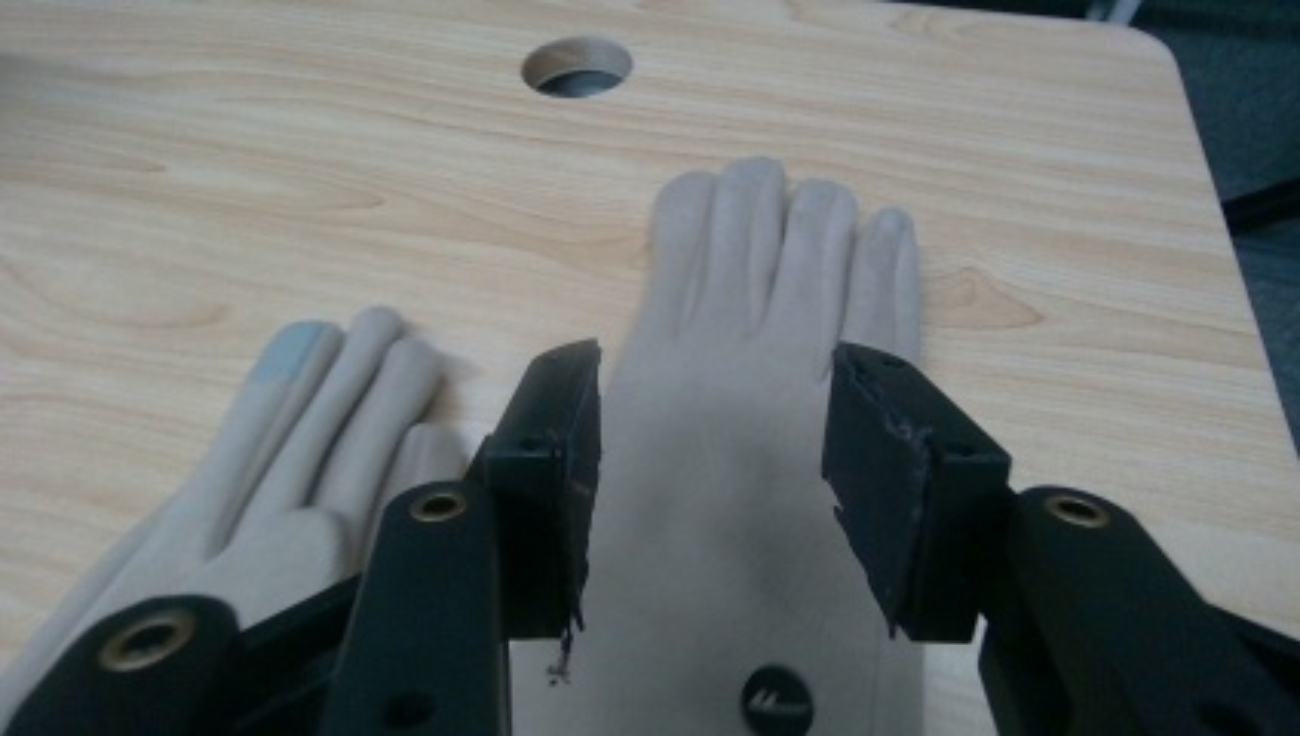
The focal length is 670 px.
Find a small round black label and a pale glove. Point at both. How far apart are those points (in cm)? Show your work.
Small round black label: pixel (774, 697), depth ~ 13.6 cm
Pale glove: pixel (259, 535), depth ~ 15.6 cm
Offset across the image ~ 12.1 cm
Depth offset = 15.6 - 13.6 = 2.0 cm
Straight-line distance = sqrt(offset across the image**2 + depth offset**2) = sqrt(12.1**2 + 2.0**2) = 12.3 cm
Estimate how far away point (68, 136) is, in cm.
27.9
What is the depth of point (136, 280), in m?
0.229
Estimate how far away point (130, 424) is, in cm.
19.6
